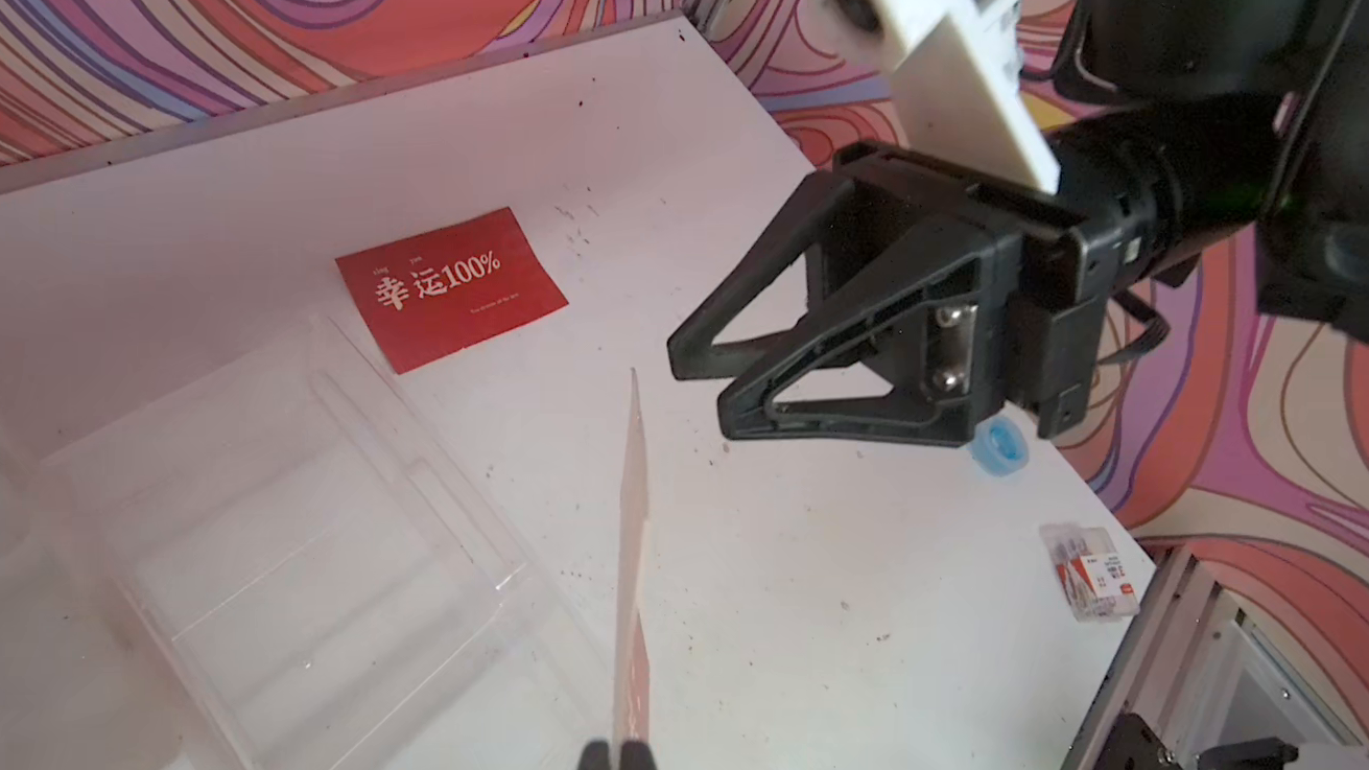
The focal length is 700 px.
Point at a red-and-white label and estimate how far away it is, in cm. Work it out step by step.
Pixel: (456, 284)
Endpoints: (364, 318), (532, 251)
Size in pixels = sqrt((532 - 364)^2 + (318 - 251)^2) = 181 px
True size: about 13.9 cm
Depth = focal length * true size / size in pixels = 700 * 13.9 / 181 = 53.8 cm
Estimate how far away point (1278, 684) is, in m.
0.647
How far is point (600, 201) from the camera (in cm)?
61.3
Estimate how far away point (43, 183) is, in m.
0.443
